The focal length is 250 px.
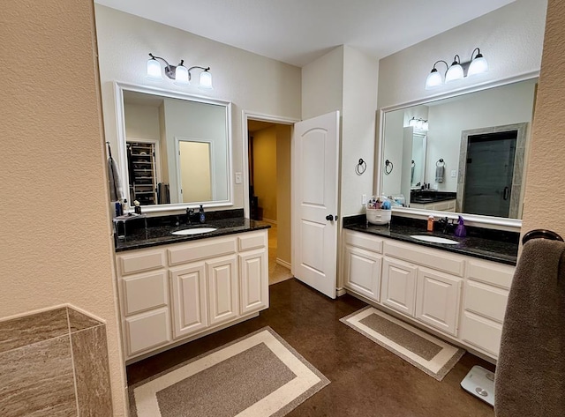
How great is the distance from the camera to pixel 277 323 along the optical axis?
2.35 m

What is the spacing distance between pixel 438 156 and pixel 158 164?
8.89ft

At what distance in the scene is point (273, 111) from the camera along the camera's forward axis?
9.55ft

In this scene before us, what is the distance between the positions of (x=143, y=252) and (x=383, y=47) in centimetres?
290

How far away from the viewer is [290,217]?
3531 mm

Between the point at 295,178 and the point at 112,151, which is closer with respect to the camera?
the point at 112,151

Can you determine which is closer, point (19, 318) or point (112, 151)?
point (19, 318)

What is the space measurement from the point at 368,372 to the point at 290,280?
162 cm

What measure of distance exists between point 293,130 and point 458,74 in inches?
66.6

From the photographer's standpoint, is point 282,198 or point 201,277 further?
point 282,198

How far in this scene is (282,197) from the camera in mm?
3635

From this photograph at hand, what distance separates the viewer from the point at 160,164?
2348 mm

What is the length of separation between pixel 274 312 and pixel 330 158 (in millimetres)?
1679

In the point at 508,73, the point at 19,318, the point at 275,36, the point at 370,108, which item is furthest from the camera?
the point at 370,108

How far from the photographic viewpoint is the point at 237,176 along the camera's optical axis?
273 centimetres

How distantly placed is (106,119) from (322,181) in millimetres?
2037

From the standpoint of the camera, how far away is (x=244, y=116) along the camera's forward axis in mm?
2709

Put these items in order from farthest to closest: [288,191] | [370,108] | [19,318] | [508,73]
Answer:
[288,191], [370,108], [508,73], [19,318]

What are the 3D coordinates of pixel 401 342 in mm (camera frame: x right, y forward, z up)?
(971, 2070, -1098)

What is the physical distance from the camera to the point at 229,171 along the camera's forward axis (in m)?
2.66

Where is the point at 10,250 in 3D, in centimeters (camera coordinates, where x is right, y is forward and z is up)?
(-57, 53, -9)

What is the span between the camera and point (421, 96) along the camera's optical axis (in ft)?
8.22

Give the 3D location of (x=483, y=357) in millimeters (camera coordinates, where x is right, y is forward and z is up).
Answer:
(1478, 1862, -1098)
